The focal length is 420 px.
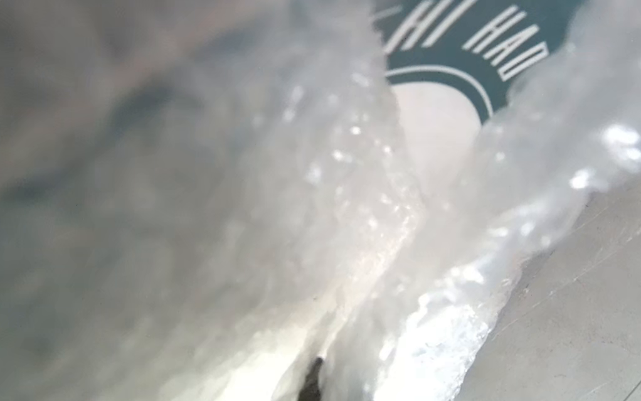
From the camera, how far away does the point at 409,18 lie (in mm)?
69

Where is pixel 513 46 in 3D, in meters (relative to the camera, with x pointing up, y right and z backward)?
(0.034, 0.045, -0.094)

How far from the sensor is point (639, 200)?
2.000ft

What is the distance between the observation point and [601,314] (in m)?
0.64

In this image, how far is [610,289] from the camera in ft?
2.08

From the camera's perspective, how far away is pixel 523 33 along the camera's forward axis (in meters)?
0.09

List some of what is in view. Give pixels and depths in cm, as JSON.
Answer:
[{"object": "plate", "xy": [468, 0], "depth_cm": 7.4}]

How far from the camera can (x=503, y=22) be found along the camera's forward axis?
85mm

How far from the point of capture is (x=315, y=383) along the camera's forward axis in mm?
92

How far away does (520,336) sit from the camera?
2.316 ft
